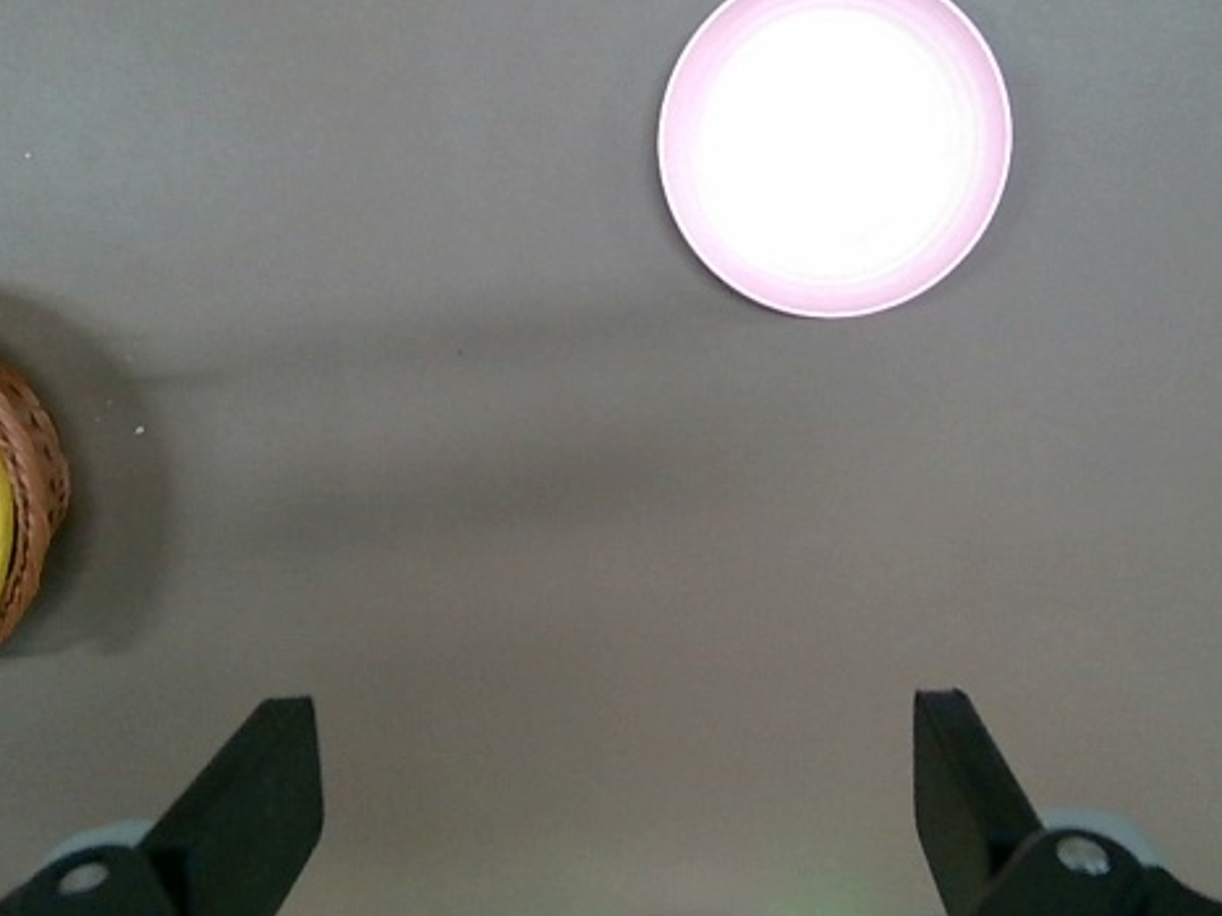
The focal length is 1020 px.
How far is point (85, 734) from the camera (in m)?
0.684
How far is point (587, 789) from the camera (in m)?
0.677
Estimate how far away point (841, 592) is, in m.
0.642
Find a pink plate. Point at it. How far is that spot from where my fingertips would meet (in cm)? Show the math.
Where the fingertips would meet: at (617, 710), depth ≈ 16.4 cm
Pink plate: at (838, 100), depth ≈ 57.9 cm
Ahead = object depth − fingertip depth = 57.9 − 16.4 = 41.5 cm
Right of the fingertips ≈ 9.9 cm
Down from the fingertips ≈ -19.7 cm
Distance = √(ahead² + right² + down²) = √(41.5² + 9.9² + (-19.7)²) = 47.0 cm
